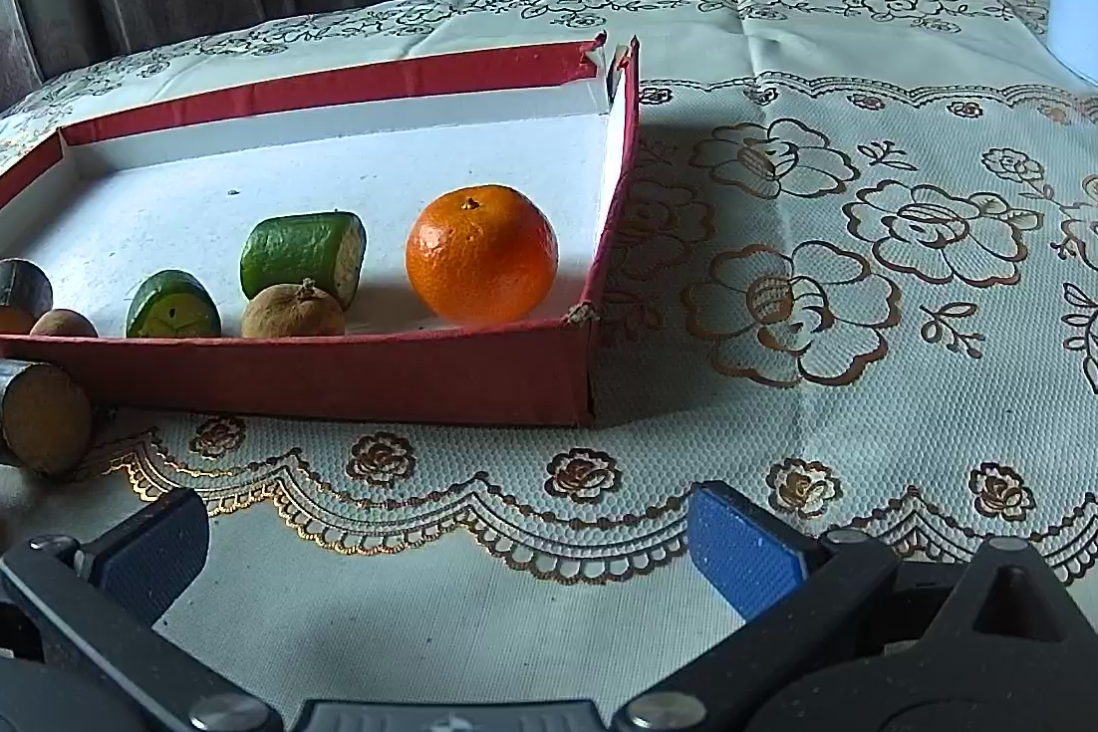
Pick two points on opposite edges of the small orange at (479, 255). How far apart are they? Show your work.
Physical size ≈ 4.3 cm
Edge pixels: (406, 255), (557, 255)
Size in pixels = 557 - 406 = 151 px
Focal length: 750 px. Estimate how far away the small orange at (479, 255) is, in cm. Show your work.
Depth = focal length × physical size / size in pixels = 750 × 4.3 / 151 = 21.4 cm
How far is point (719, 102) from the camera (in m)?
0.324
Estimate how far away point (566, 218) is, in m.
0.262
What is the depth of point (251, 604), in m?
0.162
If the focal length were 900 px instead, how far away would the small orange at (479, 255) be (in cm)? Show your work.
Depth = focal length × physical size / size in pixels = 900 × 4.3 / 151 = 25.6 cm
